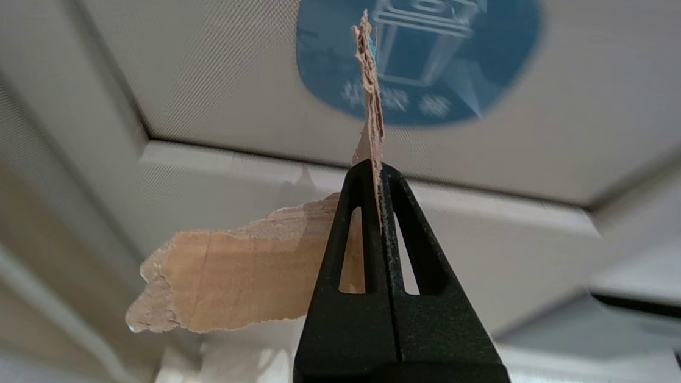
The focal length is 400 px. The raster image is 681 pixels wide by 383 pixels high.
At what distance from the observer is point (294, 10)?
147mm

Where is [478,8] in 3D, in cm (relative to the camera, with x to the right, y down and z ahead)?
(4.9, -6.5, 14.2)

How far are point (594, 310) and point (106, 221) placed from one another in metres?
0.562

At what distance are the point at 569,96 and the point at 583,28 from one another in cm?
3.8

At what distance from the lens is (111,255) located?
0.349 m

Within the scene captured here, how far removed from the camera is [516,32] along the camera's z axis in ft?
0.492

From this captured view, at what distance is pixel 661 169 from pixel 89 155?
32.1 cm

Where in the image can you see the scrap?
(222,281)

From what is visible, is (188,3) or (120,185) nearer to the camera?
(188,3)

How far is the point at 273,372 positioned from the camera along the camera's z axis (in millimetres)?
706

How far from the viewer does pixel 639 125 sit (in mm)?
191

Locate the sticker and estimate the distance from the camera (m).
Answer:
(455,40), 0.155 m

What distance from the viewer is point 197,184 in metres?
0.250

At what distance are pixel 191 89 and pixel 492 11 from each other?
5.31 inches

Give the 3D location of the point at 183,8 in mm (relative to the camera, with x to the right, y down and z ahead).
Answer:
(-59, -69, 149)

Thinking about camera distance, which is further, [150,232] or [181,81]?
[150,232]

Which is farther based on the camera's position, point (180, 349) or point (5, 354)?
point (180, 349)

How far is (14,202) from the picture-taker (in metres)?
0.234

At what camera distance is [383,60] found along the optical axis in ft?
0.547
